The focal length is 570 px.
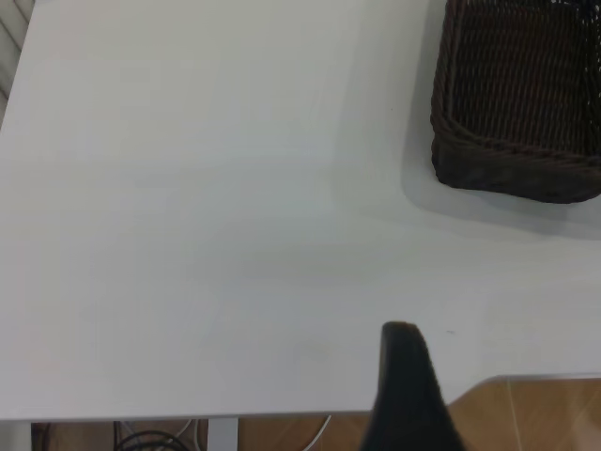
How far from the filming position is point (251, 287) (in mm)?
499

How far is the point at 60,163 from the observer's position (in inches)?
21.74

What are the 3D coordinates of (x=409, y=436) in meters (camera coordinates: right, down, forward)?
(0.015, 0.029, 0.083)

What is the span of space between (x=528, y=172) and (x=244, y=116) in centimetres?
27.1

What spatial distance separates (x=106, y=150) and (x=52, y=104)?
0.082 metres

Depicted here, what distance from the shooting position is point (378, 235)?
518 millimetres

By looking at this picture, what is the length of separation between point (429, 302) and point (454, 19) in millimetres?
238

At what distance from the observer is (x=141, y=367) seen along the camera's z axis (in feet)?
1.546

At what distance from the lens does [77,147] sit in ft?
1.838

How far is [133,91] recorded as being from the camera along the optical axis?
1.925ft

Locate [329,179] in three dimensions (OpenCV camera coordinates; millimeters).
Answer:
(21, -50, 542)

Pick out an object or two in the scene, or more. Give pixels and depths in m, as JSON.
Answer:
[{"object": "black basket", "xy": [516, 103], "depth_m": 0.555}]

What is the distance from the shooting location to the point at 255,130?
566 mm

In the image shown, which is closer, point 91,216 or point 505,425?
point 91,216

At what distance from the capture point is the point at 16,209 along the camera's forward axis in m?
0.533

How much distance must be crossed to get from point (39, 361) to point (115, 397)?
72 mm

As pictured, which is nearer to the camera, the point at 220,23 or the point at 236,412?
the point at 236,412

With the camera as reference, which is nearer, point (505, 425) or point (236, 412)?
point (236, 412)
